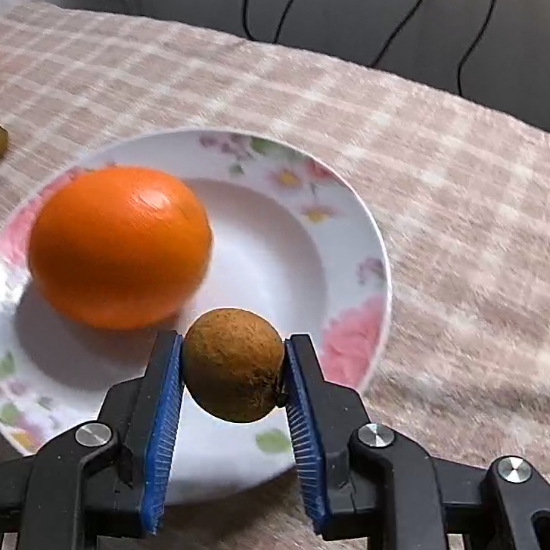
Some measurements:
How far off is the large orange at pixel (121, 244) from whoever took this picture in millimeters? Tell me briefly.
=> Approximately 159 millimeters.
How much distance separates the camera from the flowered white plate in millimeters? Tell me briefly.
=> Close to 205 millimeters.
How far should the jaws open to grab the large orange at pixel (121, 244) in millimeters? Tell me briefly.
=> Something like 71 millimeters.
